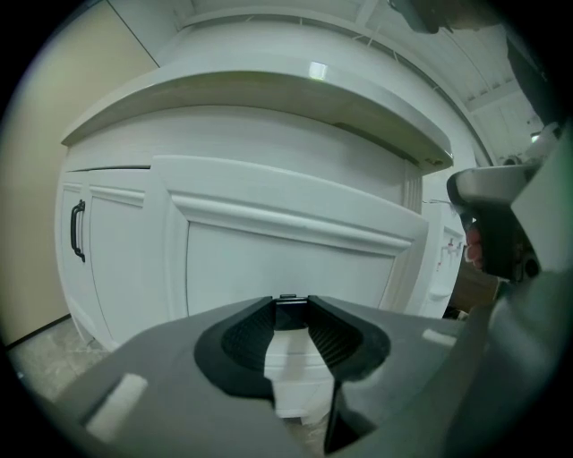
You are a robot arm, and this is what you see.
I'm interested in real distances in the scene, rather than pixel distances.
Distance from point column 402, row 141 to point column 271, row 159? Answer in a sentence. -> Point column 271, row 159 and point column 402, row 141 sit about 7 inches from each other.
Give me the range from the camera to point column 380, row 266. Answer in a sentence. -> The camera sees point column 380, row 266 at a depth of 6 inches.
Depth of point column 271, row 159 from the viewer? Answer in a sentence. -> The camera sees point column 271, row 159 at a depth of 6 inches.
